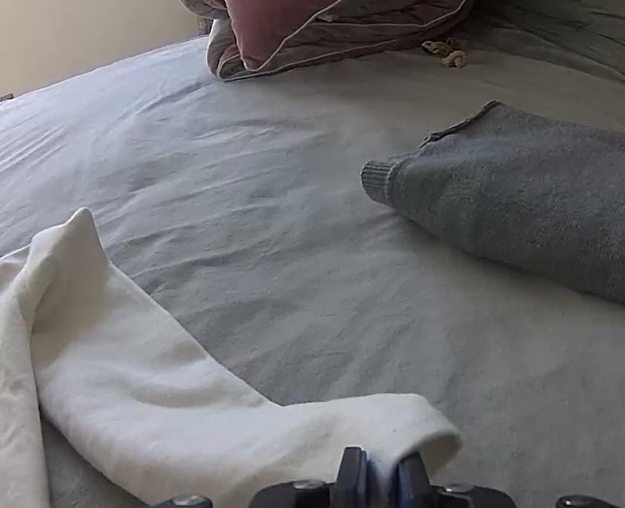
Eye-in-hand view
[request] Given the spot at (132, 140) and the spot at (530, 455), return the one closer to the camera.
[reply] spot at (530, 455)
[request] What is the depth value of the spot at (37, 190) (cm)? Digits only.
[reply] 60.1
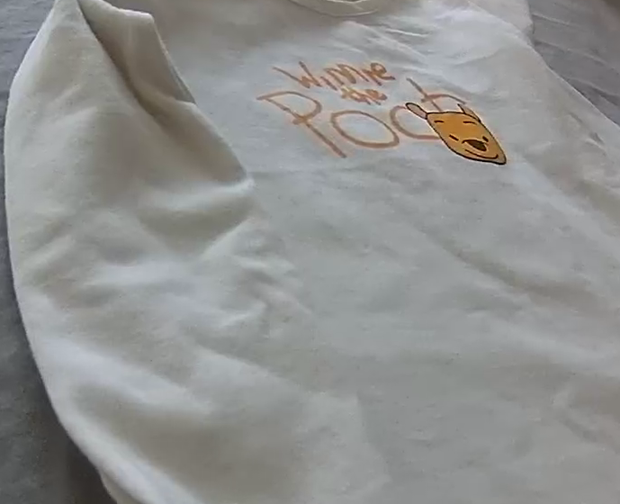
[request] Given the spot at (525, 164) and the spot at (1, 448), return the one closer to the camera.
[reply] spot at (1, 448)
[request] What is the depth value of the spot at (47, 164) (cm)? Digits only.
[reply] 22.4
